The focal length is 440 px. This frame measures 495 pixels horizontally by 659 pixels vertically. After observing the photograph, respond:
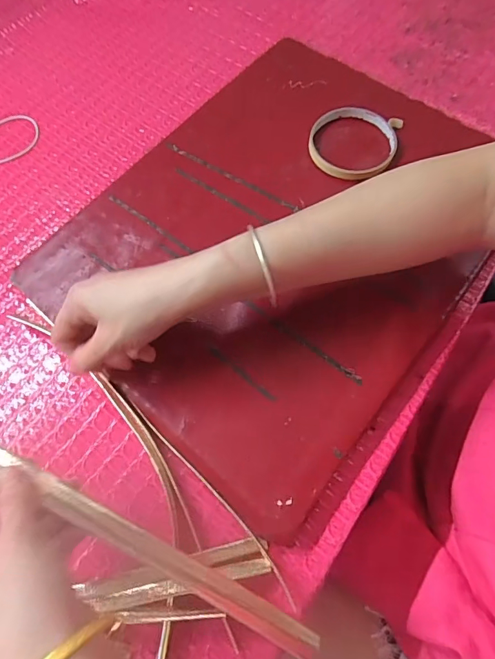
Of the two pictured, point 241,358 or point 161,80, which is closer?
point 241,358

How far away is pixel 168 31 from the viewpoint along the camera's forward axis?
1.696ft

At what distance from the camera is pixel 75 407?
34.6 cm

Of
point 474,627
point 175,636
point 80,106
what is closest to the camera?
point 175,636

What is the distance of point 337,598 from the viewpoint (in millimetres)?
411

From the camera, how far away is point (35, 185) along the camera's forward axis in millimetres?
432

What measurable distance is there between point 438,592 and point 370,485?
0.453 ft

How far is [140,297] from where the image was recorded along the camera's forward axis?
0.265 metres

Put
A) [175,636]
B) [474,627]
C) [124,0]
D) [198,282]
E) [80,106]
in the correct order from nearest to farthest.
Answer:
[198,282] → [175,636] → [474,627] → [80,106] → [124,0]

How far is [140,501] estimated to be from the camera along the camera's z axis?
322 mm

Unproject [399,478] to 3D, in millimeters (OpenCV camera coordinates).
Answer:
(140, 137, 415)

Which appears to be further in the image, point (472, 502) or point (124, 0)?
point (124, 0)

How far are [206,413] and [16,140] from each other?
0.370 metres

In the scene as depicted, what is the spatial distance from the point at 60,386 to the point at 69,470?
0.065 meters

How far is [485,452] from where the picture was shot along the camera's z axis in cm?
37.4

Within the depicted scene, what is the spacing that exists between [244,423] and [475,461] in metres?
0.208

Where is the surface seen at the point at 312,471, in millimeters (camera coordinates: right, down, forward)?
(44, 97, 308)

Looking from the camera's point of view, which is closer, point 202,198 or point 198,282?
point 198,282

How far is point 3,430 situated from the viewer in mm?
343

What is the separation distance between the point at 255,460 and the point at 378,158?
28.7 cm

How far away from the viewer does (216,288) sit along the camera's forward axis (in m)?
0.267

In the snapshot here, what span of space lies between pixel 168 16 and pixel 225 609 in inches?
24.79

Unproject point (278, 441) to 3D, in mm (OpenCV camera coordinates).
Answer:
(22, 79, 314)
